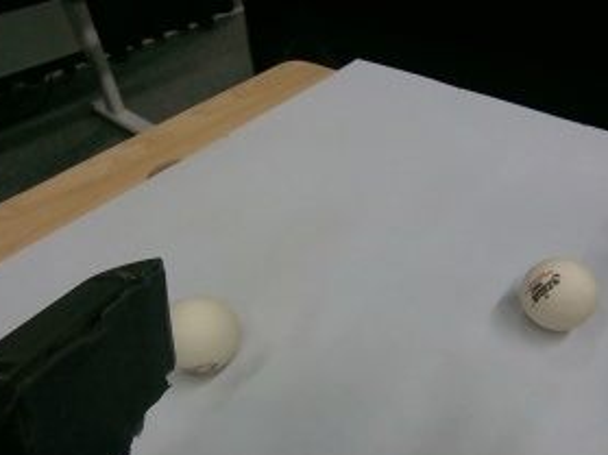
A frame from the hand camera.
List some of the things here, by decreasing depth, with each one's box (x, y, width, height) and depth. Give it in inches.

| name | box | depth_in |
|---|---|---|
| white ping pong ball | [521, 257, 78, 74] | 9.6 |
| white ping pong ball | [170, 296, 72, 78] | 8.9 |

